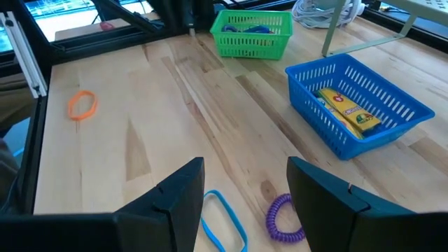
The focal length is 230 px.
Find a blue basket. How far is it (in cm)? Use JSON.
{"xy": [337, 72], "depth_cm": 36.3}
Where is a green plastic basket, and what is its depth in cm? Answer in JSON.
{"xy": [245, 45], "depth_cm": 43.7}
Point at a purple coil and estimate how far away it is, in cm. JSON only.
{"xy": [287, 237], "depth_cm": 21.9}
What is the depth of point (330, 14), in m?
0.528
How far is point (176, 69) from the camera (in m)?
0.443
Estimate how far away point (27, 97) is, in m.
0.435
